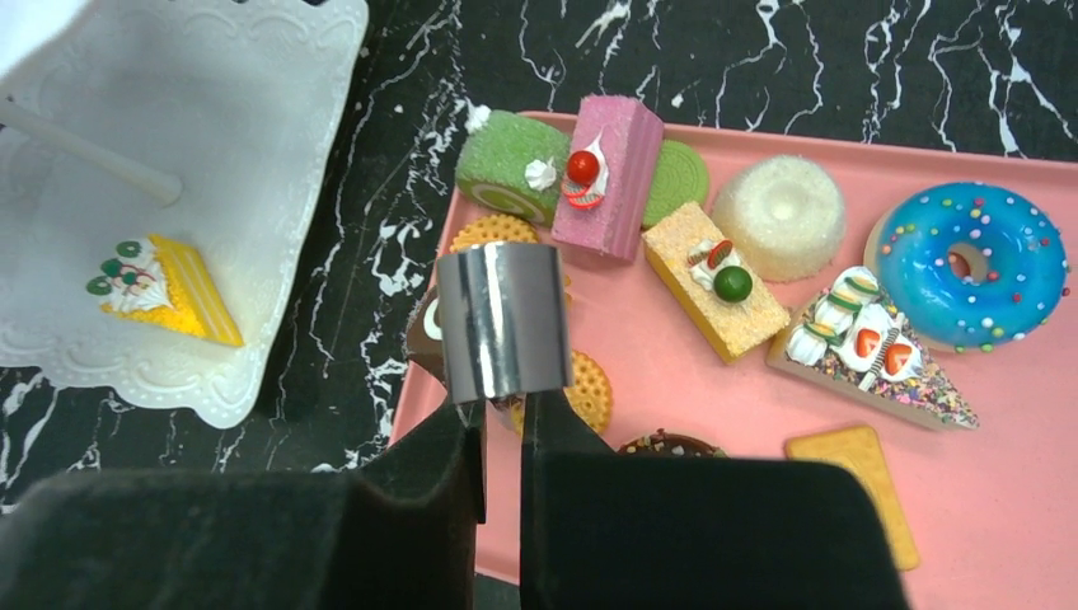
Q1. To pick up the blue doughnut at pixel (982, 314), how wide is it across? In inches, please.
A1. Around 2.4 inches

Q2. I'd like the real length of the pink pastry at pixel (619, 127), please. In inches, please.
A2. Around 2.5 inches

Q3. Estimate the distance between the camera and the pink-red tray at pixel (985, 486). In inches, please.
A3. Around 8.5 inches

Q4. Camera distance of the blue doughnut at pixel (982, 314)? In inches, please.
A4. Around 7.9 inches

